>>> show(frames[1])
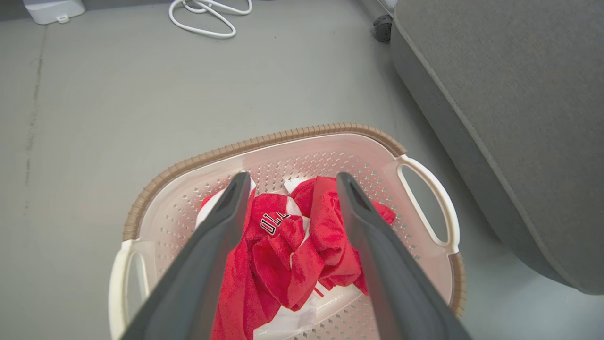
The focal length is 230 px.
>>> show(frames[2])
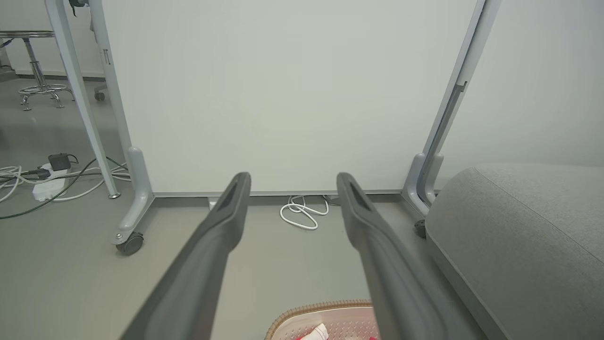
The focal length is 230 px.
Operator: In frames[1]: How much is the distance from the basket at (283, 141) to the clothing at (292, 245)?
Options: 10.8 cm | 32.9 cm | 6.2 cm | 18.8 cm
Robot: 10.8 cm
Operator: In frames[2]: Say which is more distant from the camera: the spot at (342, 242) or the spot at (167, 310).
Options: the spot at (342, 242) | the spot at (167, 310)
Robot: the spot at (342, 242)
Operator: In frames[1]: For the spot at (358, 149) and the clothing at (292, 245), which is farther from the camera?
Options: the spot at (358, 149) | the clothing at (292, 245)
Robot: the spot at (358, 149)
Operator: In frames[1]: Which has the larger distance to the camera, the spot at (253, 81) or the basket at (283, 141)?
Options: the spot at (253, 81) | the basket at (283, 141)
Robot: the spot at (253, 81)
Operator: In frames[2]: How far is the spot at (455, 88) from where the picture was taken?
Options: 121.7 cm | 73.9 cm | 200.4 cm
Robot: 73.9 cm
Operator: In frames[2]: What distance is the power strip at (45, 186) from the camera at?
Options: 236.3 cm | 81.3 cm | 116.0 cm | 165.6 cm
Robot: 81.3 cm
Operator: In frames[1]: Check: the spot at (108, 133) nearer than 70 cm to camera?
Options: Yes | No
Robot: Yes
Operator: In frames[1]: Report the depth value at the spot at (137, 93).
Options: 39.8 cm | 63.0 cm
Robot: 39.8 cm
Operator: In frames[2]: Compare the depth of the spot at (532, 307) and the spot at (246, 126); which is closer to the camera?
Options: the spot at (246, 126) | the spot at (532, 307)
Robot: the spot at (532, 307)
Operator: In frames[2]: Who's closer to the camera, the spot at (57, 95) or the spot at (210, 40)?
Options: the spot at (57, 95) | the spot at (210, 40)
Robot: the spot at (210, 40)
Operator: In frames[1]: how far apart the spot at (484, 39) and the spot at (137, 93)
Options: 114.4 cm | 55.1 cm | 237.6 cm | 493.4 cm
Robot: 55.1 cm
